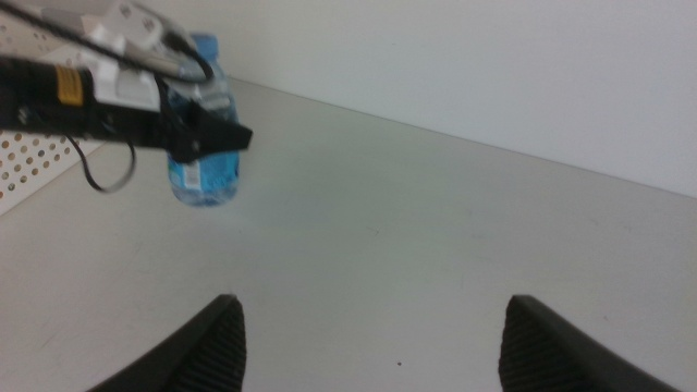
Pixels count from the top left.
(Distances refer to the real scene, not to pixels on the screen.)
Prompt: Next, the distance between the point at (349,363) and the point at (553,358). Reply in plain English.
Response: My estimate is 333 mm.

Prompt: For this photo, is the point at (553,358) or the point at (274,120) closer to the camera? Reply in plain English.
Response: The point at (553,358) sits closer.

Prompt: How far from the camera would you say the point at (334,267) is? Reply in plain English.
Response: Roughly 489 mm from the viewpoint.

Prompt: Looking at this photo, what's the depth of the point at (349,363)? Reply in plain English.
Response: I'd estimate 406 mm.

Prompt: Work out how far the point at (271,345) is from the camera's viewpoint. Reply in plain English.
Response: It's 419 mm away.

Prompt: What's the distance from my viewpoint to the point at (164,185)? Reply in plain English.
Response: Its depth is about 598 mm.

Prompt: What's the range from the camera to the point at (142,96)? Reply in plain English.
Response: About 379 mm.

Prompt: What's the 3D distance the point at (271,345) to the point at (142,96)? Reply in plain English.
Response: approx 228 mm

